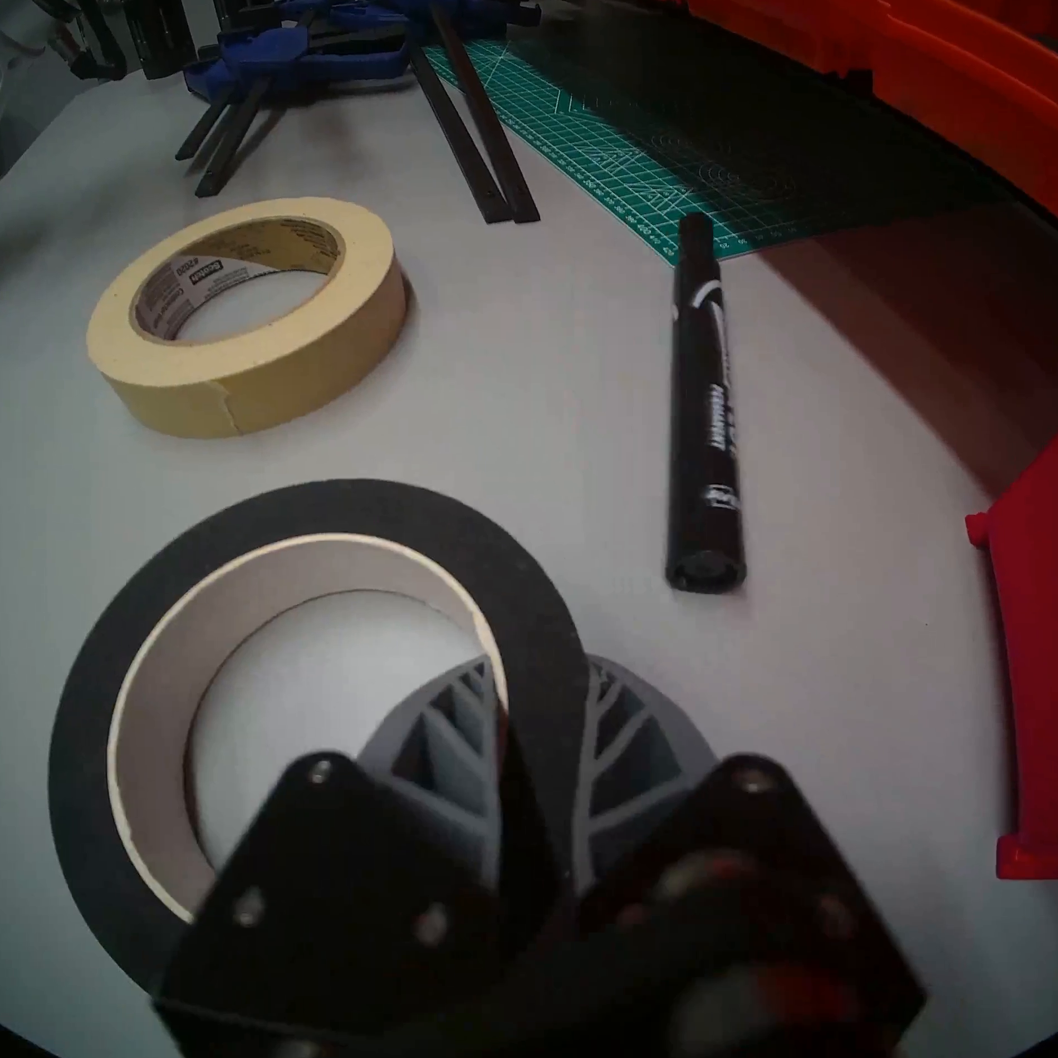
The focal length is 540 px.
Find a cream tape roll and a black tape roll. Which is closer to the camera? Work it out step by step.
Cream tape roll: at (259, 378), depth ~ 15.7 cm
Black tape roll: at (526, 616), depth ~ 11.2 cm
Comparison: 11.2 < 15.7
Closer: black tape roll
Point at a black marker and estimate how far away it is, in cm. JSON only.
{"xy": [704, 505], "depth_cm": 13.0}
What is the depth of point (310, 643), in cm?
13.1
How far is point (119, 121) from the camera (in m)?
0.399
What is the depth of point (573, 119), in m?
0.307
